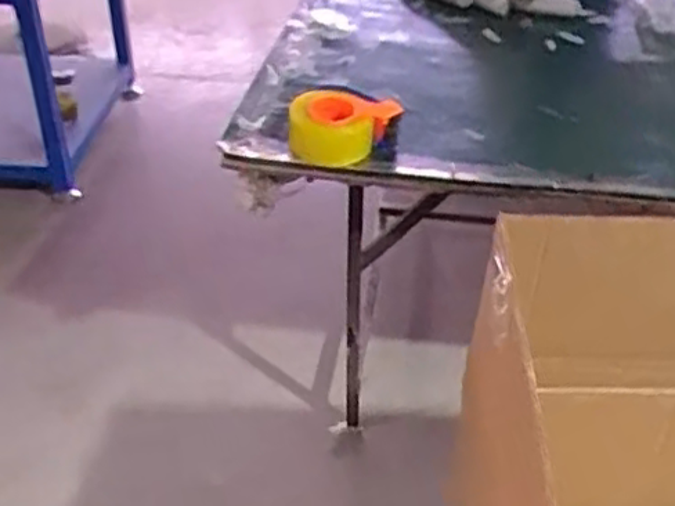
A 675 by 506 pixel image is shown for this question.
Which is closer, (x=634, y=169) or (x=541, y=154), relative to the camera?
(x=634, y=169)

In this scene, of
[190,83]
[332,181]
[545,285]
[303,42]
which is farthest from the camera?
[190,83]

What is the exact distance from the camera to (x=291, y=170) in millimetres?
1352

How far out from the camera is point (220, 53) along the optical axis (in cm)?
233.5

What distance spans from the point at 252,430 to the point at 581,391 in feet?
2.587

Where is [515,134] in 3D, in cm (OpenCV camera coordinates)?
(35.4, -23.6, 167.2)

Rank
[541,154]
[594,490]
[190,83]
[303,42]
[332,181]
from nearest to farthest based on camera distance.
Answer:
1. [594,490]
2. [332,181]
3. [303,42]
4. [541,154]
5. [190,83]

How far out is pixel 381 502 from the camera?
5.380 ft

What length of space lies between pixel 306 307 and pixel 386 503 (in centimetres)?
47.6

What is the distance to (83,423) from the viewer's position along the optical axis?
5.811 feet

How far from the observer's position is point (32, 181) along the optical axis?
2.083 meters

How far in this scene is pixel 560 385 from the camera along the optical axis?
44.97 inches

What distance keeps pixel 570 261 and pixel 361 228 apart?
0.525 meters

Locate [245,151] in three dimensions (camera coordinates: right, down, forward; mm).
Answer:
(-148, -164, 1364)

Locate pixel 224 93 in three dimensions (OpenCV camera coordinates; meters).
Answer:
(-0.325, -0.461, 2.450)

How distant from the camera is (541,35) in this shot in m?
1.620

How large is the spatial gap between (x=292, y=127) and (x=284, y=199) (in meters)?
0.211

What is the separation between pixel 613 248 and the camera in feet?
3.409

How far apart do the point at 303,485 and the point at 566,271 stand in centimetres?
82.6

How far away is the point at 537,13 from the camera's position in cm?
159.9

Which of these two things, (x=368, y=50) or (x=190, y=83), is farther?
(x=190, y=83)

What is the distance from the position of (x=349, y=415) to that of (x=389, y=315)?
309 mm
